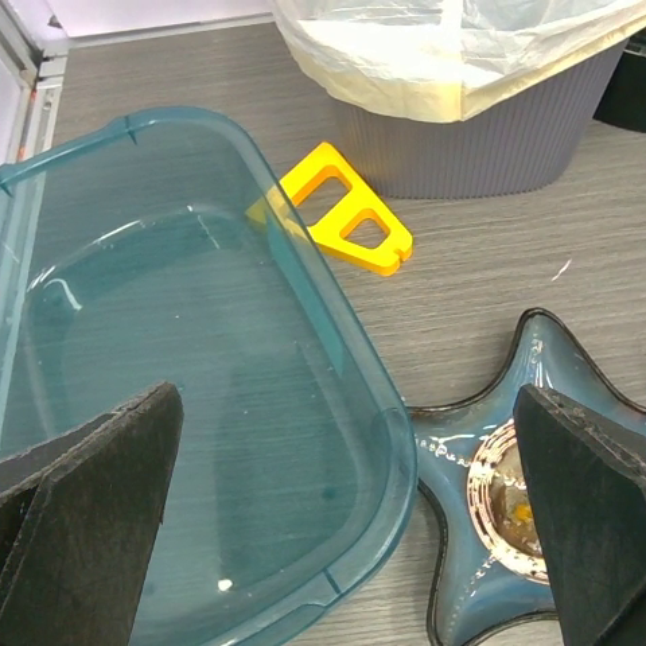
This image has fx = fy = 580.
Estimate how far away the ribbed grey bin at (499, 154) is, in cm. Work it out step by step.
Real size ≈ 18.6 cm
Edges: (350, 162), (593, 113)
Size in pixels = √((593 − 350)² + (162 − 113)²) = 248 px
Depth = focal length × real size / size in pixels = 580 × 18.6 / 248 = 43.5 cm
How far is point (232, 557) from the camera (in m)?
0.37
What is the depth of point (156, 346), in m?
0.44
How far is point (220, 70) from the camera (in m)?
0.57
